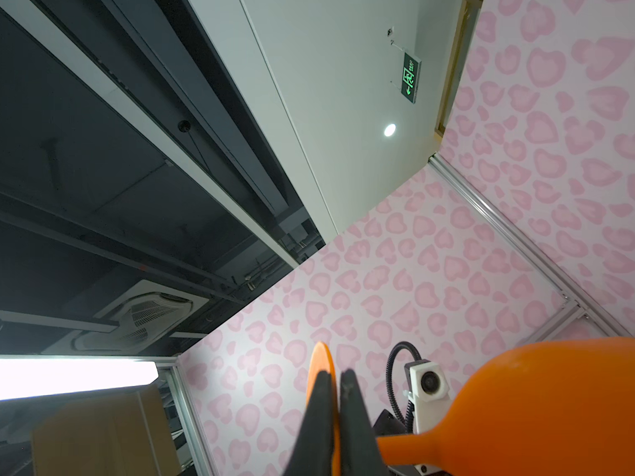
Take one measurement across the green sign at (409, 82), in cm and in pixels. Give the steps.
True size ≈ 28.9 cm
Edge pixels: (408, 99), (412, 57)
Apparent size = √((412 - 408)² + (99 - 57)²) = 42 px
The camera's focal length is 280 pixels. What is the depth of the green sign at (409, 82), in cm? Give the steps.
Depth = focal length × true size / apparent size = 280 × 28.9 / 42 = 192.7 cm
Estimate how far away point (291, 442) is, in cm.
74.4
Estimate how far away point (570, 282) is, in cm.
73.4
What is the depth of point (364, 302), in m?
0.845
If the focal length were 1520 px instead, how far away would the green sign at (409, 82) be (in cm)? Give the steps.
Depth = focal length × true size / apparent size = 1520 × 28.9 / 42 = 1045.9 cm
